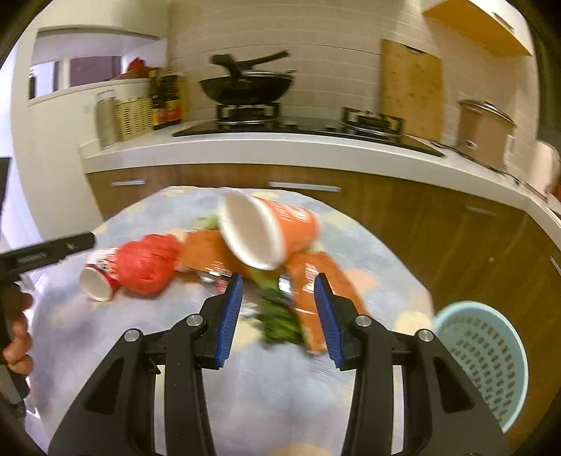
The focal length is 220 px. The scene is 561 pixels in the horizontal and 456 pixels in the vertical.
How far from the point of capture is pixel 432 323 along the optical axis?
0.191 metres

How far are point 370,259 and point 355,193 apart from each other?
0.198 metres

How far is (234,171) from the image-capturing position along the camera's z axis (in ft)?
1.449

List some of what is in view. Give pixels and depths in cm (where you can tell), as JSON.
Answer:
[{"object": "kitchen counter", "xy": [281, 151], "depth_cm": 39.7}, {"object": "black wok", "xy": [245, 88], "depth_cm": 49.1}, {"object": "orange paper cup", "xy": [267, 232], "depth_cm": 19.3}, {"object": "cutting board", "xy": [410, 84], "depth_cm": 64.9}, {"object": "light blue plastic basket", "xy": [487, 361]}]

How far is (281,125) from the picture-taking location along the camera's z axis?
0.513m

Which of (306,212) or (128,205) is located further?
(128,205)

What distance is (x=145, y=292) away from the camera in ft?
0.663

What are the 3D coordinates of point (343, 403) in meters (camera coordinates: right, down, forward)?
(0.054, 0.149, 0.132)

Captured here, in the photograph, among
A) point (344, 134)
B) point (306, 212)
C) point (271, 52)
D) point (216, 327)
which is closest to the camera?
point (216, 327)

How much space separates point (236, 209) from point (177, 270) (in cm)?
10.5

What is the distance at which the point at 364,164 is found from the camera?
387mm

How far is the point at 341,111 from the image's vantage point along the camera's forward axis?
821mm

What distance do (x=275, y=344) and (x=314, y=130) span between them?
438 mm

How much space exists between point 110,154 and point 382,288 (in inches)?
26.62

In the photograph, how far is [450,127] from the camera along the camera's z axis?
2.303 feet

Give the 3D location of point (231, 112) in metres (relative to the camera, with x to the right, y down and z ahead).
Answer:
(-0.159, -0.383, 0.630)

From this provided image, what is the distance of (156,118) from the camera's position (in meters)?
0.685

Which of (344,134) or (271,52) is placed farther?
(271,52)
